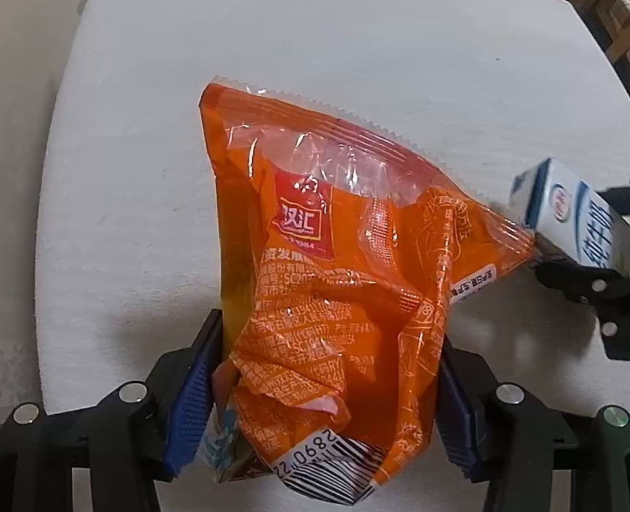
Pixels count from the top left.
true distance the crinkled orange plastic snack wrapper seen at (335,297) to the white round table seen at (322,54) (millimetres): 203
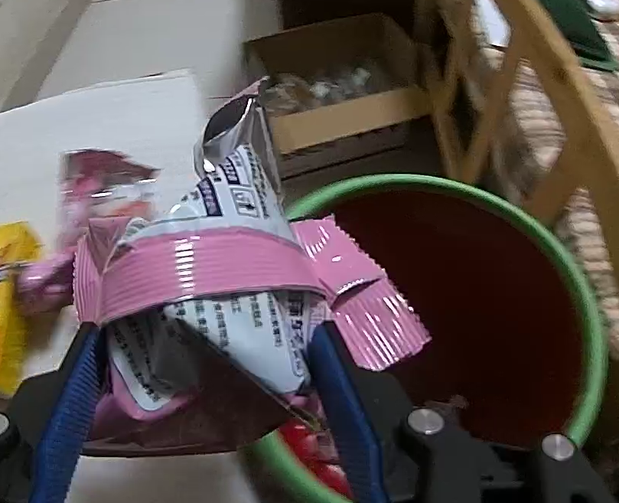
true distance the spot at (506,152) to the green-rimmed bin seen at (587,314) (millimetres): 263
